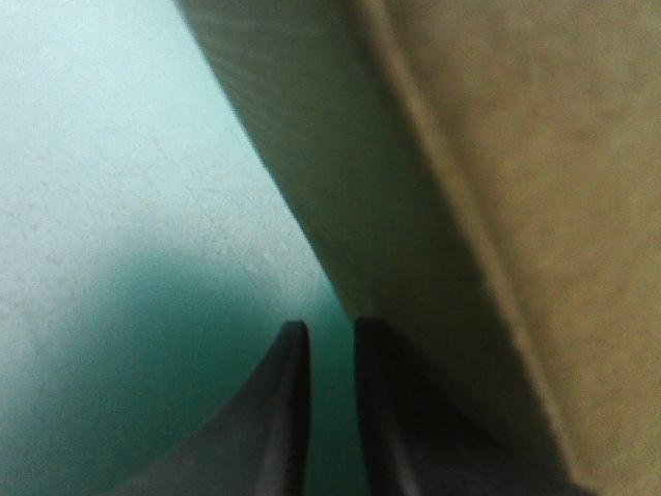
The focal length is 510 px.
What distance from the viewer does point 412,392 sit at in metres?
0.085

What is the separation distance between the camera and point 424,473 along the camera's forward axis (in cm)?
6.3

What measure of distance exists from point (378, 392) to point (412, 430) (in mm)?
13

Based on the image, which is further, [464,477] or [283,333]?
[283,333]

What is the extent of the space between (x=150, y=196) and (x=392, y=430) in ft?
0.986

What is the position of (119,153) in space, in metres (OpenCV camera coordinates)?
(-0.145, -0.065, 0.351)

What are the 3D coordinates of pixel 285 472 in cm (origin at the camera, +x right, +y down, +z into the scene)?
(-0.6, 3.1, 7.3)

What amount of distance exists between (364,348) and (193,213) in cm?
26.2

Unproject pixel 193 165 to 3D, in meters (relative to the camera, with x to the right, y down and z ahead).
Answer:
(-0.097, -0.058, 0.360)

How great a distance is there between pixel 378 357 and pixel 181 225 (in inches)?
10.35

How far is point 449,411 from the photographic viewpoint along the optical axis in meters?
0.080

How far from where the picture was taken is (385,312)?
0.109m

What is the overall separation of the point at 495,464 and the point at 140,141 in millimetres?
348

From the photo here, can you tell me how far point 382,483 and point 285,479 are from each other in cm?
1.7

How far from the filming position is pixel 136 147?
35.6cm

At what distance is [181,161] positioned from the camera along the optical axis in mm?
360

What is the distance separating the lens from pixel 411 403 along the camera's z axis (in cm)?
8.2

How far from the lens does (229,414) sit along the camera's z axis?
0.081m

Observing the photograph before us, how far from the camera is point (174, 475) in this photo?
0.211 feet

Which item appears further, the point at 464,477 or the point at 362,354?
the point at 362,354
